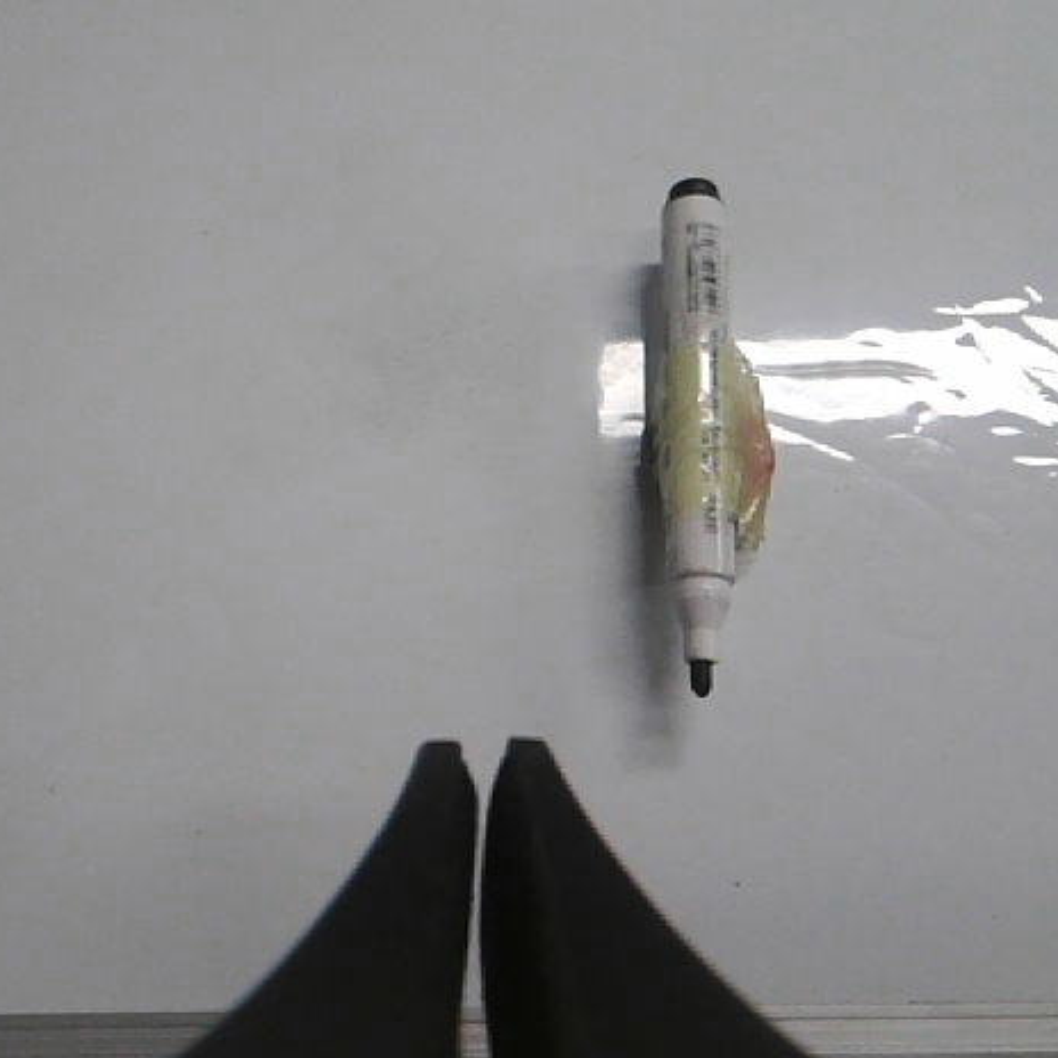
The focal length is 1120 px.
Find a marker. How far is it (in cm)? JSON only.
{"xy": [705, 409], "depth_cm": 24.7}
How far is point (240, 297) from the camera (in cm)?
29.9
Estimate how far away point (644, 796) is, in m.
0.252
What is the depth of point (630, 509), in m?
0.276
